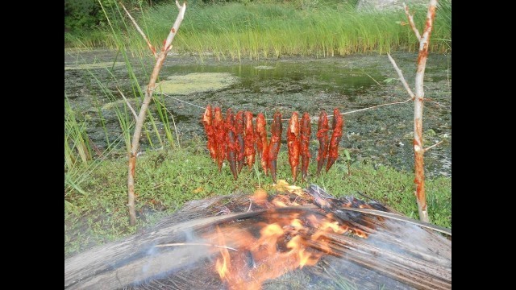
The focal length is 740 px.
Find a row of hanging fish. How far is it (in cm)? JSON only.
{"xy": [254, 140], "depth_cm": 320.2}
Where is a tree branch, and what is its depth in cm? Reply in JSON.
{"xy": [401, 76], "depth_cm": 298.5}
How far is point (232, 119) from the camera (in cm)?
318.6
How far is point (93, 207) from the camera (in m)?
3.144
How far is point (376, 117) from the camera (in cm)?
413.6
